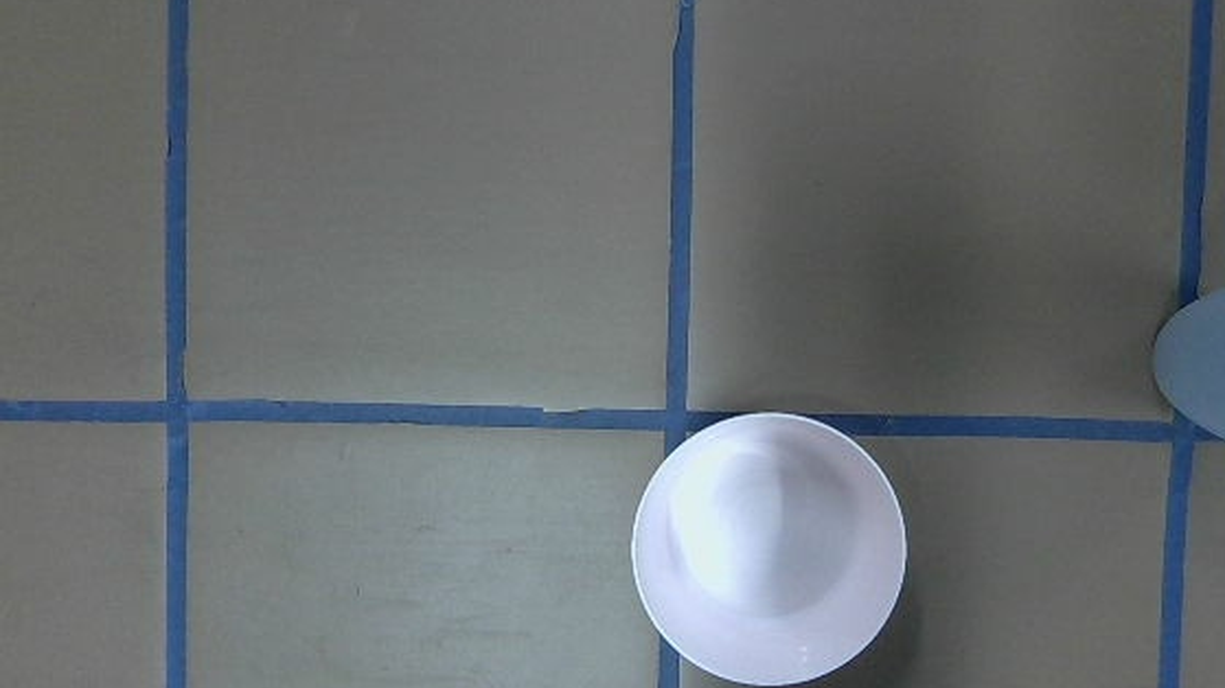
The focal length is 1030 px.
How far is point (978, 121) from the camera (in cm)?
47.5
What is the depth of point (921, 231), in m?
0.480
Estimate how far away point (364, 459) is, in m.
0.492
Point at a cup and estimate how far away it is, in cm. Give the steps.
Pixel: (768, 529)
Edge pixels: (634, 549), (906, 549)
Size in the image = 906 - 634 = 272 px
Real size ≈ 11.9 cm
Distance from the camera = focal length × real size / size in the image = 1030 × 11.9 / 272 = 45.1 cm
